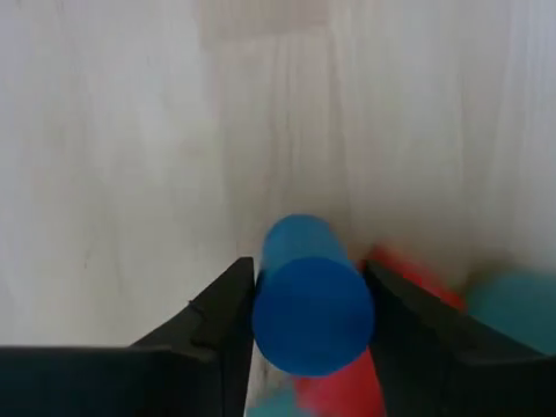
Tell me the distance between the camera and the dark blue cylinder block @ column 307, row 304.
Maybe 86 millimeters.

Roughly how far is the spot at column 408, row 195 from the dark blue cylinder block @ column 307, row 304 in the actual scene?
It's about 89 millimeters.

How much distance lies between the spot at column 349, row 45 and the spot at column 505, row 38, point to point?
About 63 millimeters.

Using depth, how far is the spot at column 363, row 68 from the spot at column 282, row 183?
Just about 55 millimeters.

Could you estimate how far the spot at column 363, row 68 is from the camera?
Roughly 148 millimeters from the viewpoint.

